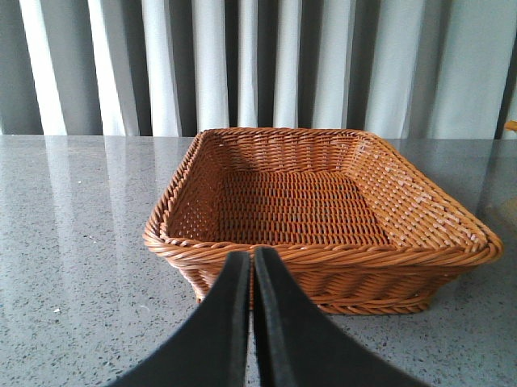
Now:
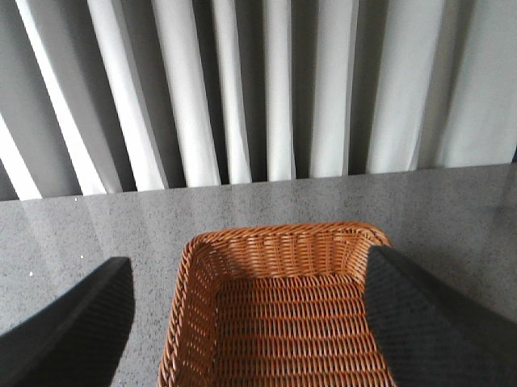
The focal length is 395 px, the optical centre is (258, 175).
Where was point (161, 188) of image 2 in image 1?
[175, 134]
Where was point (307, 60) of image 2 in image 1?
[314, 24]
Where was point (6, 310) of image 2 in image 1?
[28, 183]
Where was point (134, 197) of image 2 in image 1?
[149, 141]
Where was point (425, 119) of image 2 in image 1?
[415, 90]
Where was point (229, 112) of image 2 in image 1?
[244, 64]
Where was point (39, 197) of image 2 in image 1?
[63, 134]
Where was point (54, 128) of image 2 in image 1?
[88, 72]
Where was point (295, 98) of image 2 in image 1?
[301, 60]
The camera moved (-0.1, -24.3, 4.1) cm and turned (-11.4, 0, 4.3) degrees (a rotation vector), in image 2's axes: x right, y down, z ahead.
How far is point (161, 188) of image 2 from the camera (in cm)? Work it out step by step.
Match in image 1: (175, 134)
Lens distortion: small
With the camera's turn undone = (175, 134) rotated by (11.4, 0, -4.3) degrees = (166, 59)
Disparity in y = 59 − 188 = -129 px
Pixels from centre = 59 − 175 = -116 px
Depth = (focal length × move down − pixels from centre × move ahead) ÷ disparity = (395 × (-24.3) − (-116) × 4.1) ÷ (-129) = (-9598.5 − (-475.6)) ÷ (-129) = -9122.9 ÷ (-129) = 70.7 cm
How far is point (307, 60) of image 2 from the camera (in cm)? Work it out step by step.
Match in image 1: (314, 24)
Lens distortion: small
With the camera's turn undone = (314, 24) rotated by (11.4, 0, -4.3) degrees = (304, -79)
Disparity in y = -79 − 60 = -139 px
Pixels from centre = -79 − 175 = -254 px
Depth = (focal length × move down − pixels from centre × move ahead) ÷ disparity = (395 × (-24.3) − (-254) × 4.1) ÷ (-139) = (-9598.5 − (-1041.4)) ÷ (-139) = -8557.1 ÷ (-139) = 61.6 cm
